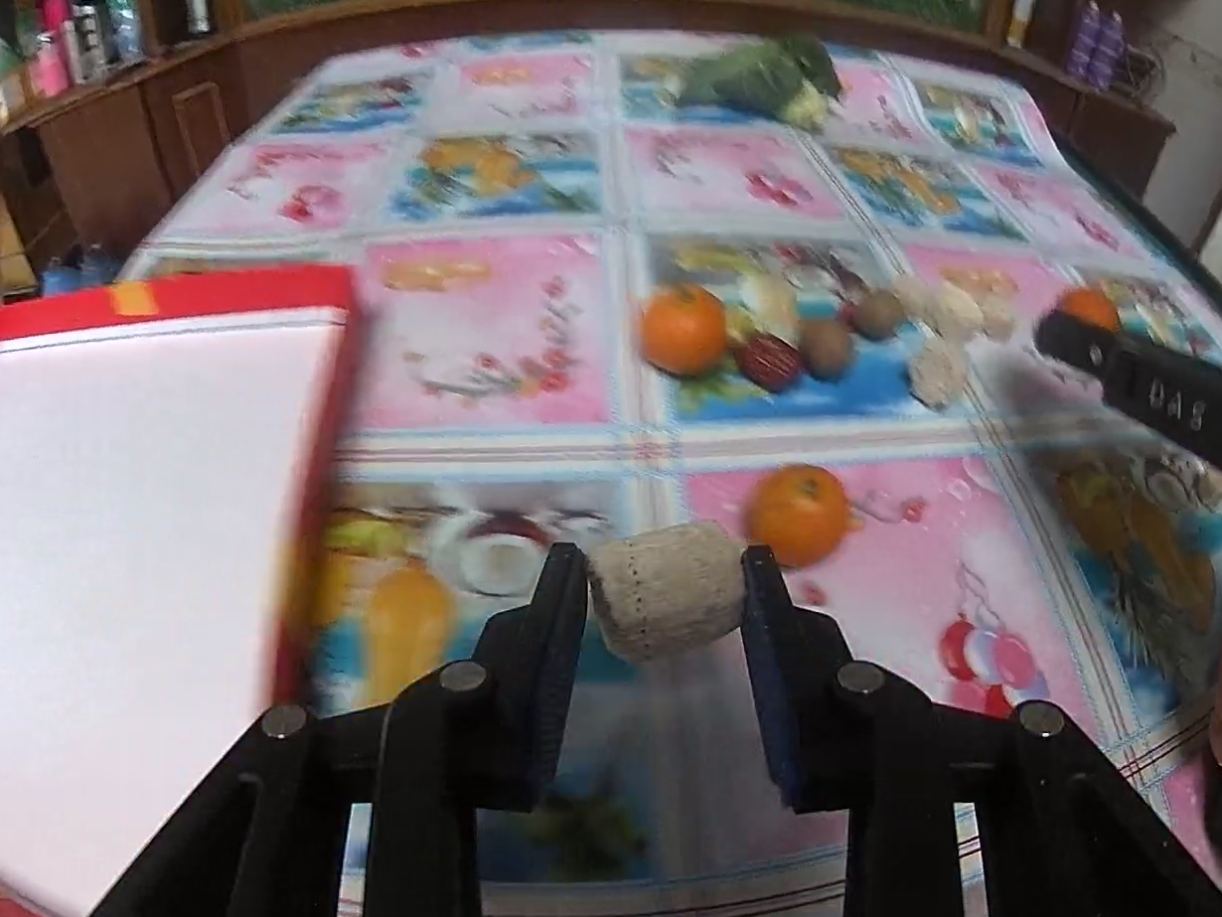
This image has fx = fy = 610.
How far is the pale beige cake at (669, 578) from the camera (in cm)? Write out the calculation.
True size ≈ 2.7 cm
Edge pixels: (657, 528), (686, 651)
Apparent size = √((686 − 657)² + (651 − 528)²) = 126 px
Depth = focal length × true size ÷ apparent size = 610 × 2.7 ÷ 126 = 13.1 cm
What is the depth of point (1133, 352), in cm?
13.3
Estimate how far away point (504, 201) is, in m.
0.326
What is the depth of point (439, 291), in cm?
26.8
